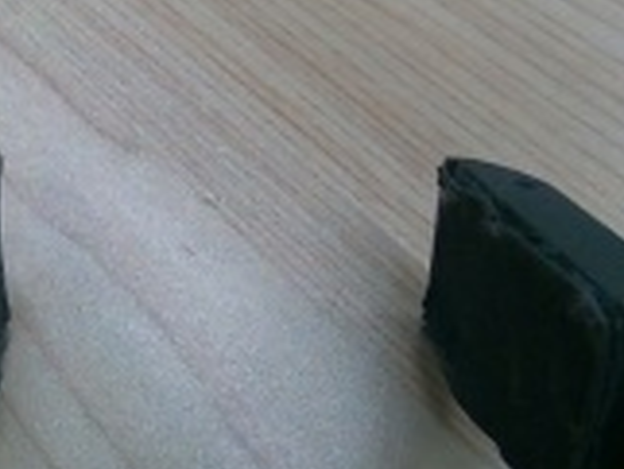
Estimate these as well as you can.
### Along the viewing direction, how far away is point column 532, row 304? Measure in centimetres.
Approximately 8 centimetres.

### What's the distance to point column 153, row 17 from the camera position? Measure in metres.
Approximately 0.13 metres.

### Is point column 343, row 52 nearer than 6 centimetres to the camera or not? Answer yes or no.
No.

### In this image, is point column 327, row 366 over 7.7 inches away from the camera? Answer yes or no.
No.

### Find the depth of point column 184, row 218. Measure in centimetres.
Approximately 12 centimetres.

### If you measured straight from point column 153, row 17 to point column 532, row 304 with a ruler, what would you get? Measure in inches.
Approximately 3 inches.

